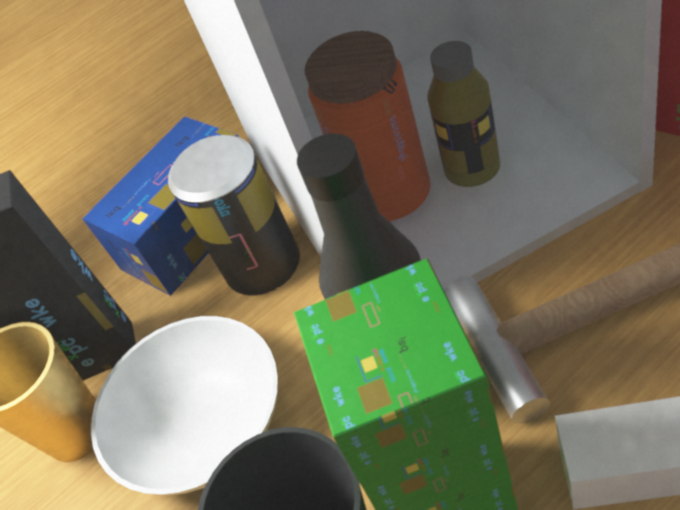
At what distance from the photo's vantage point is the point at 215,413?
1.934 ft

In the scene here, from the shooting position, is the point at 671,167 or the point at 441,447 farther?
the point at 671,167

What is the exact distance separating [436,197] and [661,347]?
0.21 m

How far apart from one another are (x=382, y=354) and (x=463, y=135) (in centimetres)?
30.1

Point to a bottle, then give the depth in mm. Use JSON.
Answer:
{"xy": [462, 116], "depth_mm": 597}

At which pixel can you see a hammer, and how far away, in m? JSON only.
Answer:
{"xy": [549, 325], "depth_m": 0.543}

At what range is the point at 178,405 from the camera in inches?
23.72

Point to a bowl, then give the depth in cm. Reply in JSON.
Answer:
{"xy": [183, 404], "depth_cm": 60.2}

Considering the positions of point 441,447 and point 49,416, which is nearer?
point 441,447

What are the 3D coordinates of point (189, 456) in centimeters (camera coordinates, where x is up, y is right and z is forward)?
(-14.3, -10.6, 57.2)

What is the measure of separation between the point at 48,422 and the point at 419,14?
0.47 m

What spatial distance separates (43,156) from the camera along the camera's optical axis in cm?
85.1

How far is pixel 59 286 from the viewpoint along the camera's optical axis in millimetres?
569

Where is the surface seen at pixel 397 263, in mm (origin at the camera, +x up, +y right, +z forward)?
(-4, 31, 436)

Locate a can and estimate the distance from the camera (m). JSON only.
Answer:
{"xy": [235, 214], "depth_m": 0.580}

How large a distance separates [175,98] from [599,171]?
45.0 cm

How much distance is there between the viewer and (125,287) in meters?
0.70

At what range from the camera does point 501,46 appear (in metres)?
0.72

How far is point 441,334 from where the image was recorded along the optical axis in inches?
13.81

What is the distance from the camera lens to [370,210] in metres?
0.41

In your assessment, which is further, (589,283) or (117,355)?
(117,355)
